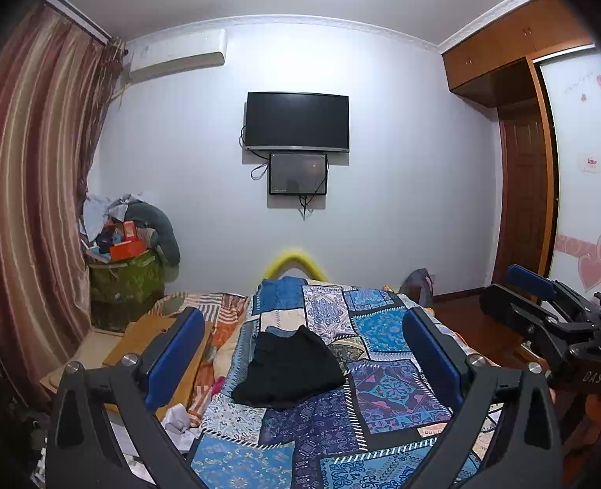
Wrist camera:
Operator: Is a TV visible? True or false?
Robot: true
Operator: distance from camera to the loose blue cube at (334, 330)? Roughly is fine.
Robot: not in frame
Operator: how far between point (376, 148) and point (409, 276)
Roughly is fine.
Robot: 1.0 meters
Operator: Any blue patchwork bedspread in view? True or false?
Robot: true
